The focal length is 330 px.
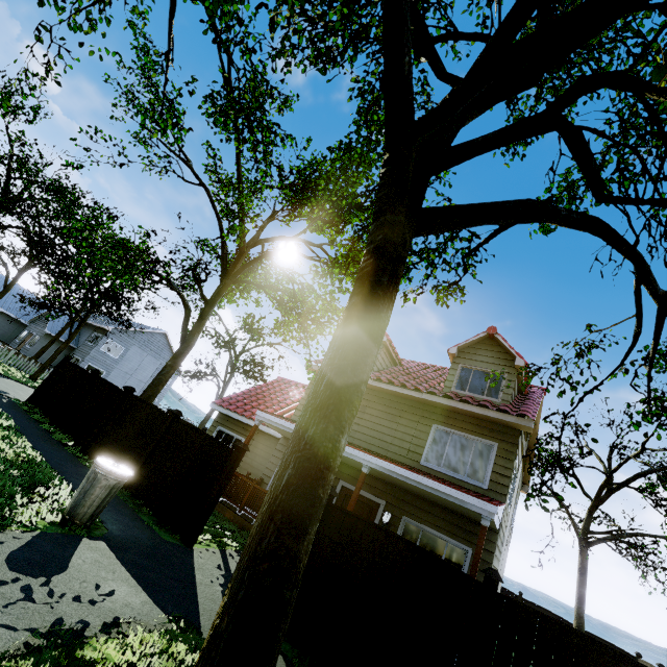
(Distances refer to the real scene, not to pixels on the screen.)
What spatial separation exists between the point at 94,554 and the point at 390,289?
223 inches

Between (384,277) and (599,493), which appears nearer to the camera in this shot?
(384,277)

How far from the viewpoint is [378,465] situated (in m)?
9.25

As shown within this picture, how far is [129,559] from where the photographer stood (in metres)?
5.23

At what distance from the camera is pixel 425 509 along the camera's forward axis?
32.6ft

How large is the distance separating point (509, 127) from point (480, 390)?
9081 millimetres

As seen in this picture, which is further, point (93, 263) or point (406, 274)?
point (93, 263)

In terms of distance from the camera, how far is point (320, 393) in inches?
129

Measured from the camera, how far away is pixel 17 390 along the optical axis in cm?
1582

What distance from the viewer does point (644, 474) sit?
16797 millimetres

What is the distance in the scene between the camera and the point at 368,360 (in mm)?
3531

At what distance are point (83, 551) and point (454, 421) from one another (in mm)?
9830

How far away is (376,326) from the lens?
3678mm

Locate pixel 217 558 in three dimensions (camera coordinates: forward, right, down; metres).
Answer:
(7.05, -2.46, 4.75)

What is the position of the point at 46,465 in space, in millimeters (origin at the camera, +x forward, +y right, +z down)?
(7203, -6201, 2847)

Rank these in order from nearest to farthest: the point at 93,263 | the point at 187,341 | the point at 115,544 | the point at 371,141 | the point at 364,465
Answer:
the point at 115,544
the point at 371,141
the point at 364,465
the point at 93,263
the point at 187,341

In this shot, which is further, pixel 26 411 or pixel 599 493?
pixel 599 493

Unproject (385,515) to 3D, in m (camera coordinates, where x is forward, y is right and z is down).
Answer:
(9.98, 1.54, 5.44)

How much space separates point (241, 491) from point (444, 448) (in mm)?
6697

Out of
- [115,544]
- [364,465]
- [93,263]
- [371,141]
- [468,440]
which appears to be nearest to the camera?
[115,544]

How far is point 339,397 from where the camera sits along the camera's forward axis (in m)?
3.23

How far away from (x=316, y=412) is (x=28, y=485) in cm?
629

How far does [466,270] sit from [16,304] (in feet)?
164
